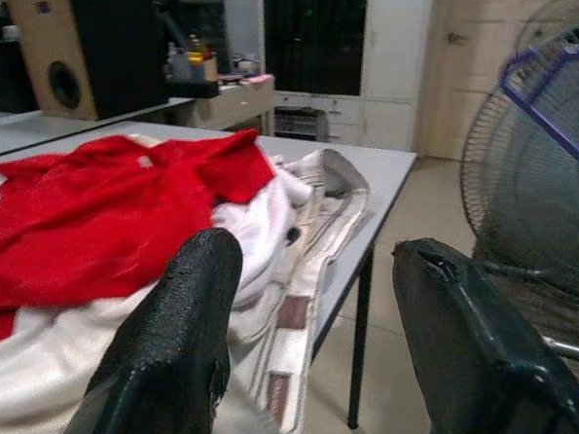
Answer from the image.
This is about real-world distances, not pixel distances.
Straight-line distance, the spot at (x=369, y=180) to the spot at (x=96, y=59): 73.4 cm.
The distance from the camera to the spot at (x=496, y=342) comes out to 6.1 cm.
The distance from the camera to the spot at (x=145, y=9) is 101.3 cm.
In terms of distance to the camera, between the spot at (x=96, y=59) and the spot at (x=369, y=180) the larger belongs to the spot at (x=96, y=59).
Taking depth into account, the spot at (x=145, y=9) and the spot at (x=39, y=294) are 99.3 cm apart.
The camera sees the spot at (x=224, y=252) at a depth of 9.0 cm.
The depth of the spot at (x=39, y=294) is 24.1 cm.
